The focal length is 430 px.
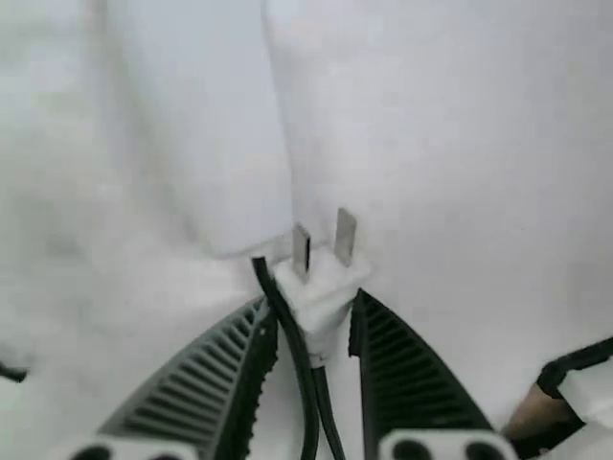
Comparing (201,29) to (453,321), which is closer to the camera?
(201,29)

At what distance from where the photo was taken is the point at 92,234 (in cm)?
10.6

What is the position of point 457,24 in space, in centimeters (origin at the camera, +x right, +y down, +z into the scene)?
(3.4, -4.3, 9.4)

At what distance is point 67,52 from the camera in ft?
0.278

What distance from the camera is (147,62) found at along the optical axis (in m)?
0.088

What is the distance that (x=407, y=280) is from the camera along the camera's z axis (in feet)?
0.430

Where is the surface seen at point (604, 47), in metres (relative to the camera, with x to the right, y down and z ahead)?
(0.073, -0.042, 0.102)

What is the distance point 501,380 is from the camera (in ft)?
0.542

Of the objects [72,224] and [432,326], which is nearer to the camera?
[72,224]

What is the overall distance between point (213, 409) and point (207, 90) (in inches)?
2.59

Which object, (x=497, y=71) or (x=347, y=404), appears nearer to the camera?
(x=497, y=71)

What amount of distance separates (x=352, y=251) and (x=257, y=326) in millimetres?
33

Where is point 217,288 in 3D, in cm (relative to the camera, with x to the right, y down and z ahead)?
(-2.2, 1.8, 12.2)

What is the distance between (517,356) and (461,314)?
36mm

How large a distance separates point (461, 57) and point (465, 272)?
0.065 m

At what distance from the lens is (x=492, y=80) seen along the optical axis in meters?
0.102

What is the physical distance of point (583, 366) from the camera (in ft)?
0.505

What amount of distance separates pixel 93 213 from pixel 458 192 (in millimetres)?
93

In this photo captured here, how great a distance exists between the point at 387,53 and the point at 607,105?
6.2 cm

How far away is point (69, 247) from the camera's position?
0.107 metres

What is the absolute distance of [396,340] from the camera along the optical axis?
106 millimetres
